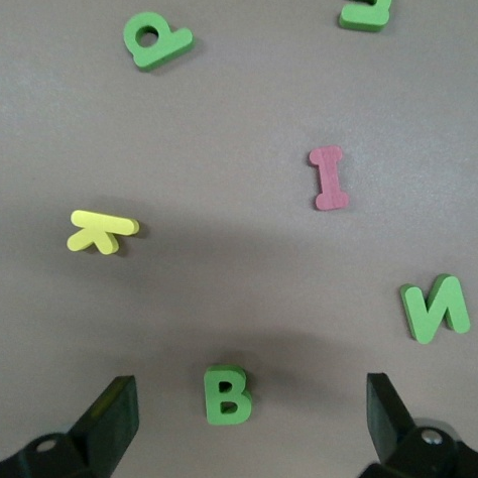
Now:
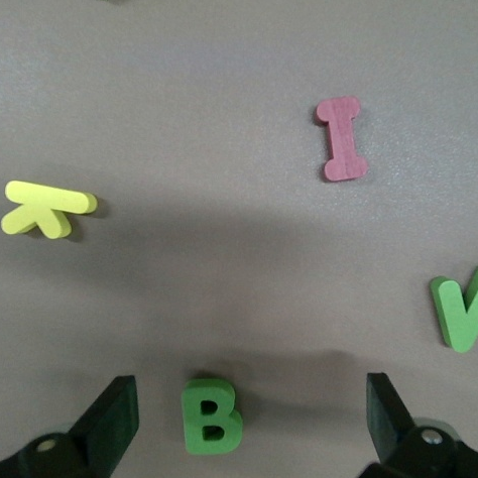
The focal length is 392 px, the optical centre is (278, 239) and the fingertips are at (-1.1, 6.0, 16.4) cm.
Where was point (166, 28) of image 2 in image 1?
[194, 93]
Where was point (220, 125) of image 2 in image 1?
[235, 166]
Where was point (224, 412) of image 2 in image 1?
[237, 391]
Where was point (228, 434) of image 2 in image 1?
[240, 408]
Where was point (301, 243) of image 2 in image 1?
[298, 258]
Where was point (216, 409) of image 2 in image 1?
[231, 389]
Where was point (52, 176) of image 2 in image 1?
[106, 206]
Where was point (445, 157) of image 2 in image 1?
[410, 191]
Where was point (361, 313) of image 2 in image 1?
[346, 312]
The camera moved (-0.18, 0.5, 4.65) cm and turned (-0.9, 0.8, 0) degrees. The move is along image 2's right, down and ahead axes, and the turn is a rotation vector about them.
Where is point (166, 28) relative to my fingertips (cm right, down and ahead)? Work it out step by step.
Same point in image 1: (194, 93)
Lens distortion: small
With the camera's turn undone = (194, 93) rotated by (0.9, -0.8, 0) degrees = (188, 85)
Disparity in y = 85 - 28 = 57 px
Pixels from centre = 85 - 239 = -154 px
Depth = (focal length · move down - pixels from centre · move ahead) / disparity = (392 · 0.5 - (-154) · 4.65) / 57 = (196 - (-716.1)) / 57 = 912.1 / 57 = 16.0 cm
Right of the camera = (x - centre x) · depth / focal length = (166 - 278) · 16.0 / 392 = -4.6 cm
Down from the camera = (y - centre y) · depth / focal length = (28 - 239) · 16.0 / 392 = -8.6 cm
From the fingertips = (right, down, depth) - fingertips = (-4.6, -8.6, 16.0) - (-1.1, 6.0, 16.4) = (-3.5, -14.6, -0.4) cm
Is that point where the fingertips would close? no
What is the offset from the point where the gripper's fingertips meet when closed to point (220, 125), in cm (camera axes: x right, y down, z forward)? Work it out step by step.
Same point in image 1: (235, 166)
Lens distortion: small
With the camera's turn undone = (235, 166) rotated by (0.9, -0.8, 0) degrees = (229, 159)
Disparity in y = 159 - 125 = 34 px
Pixels from centre = 159 - 239 = -80 px
Depth = (focal length · move down - pixels from centre · move ahead) / disparity = (392 · 0.5 - (-80) · 4.65) / 34 = (196 - (-372)) / 34 = 568 / 34 = 16.7 cm
Right of the camera = (x - centre x) · depth / focal length = (220 - 278) · 16.7 / 392 = -2.5 cm
Down from the camera = (y - centre y) · depth / focal length = (125 - 239) · 16.7 / 392 = -4.9 cm
From the fingertips = (right, down, depth) - fingertips = (-2.5, -4.9, 16.7) - (-1.1, 6.0, 16.4) = (-1.4, -10.9, 0.3) cm
Is that point where the fingertips would close? no
